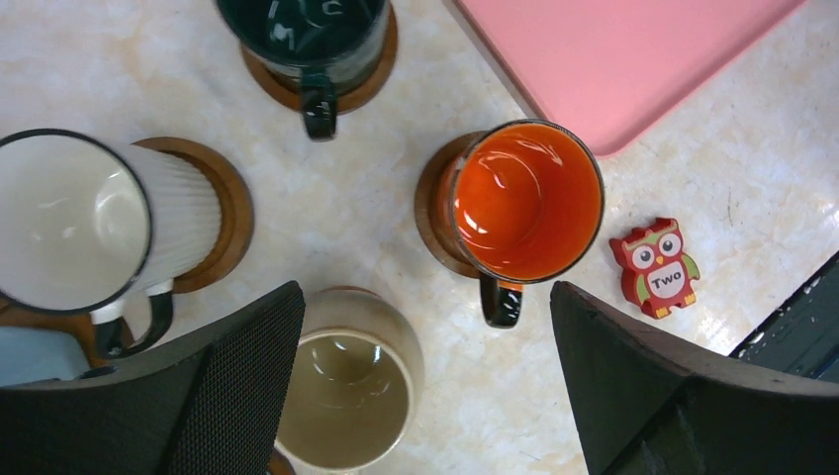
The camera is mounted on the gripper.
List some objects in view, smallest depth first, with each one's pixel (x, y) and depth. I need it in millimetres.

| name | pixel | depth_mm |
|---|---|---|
| white ribbed mug | [23, 156] | 199 |
| black plastic object | [109, 344] | 219 |
| black plastic object | [501, 306] | 251 |
| light blue object | [27, 354] | 254 |
| round wooden coaster | [283, 91] | 295 |
| dark green mug | [323, 49] | 295 |
| round wooden coaster | [236, 230] | 299 |
| round wooden coaster | [429, 230] | 313 |
| orange mug | [523, 202] | 314 |
| beige mug | [357, 380] | 321 |
| pink tray | [605, 71] | 324 |
| red owl toy | [657, 276] | 325 |

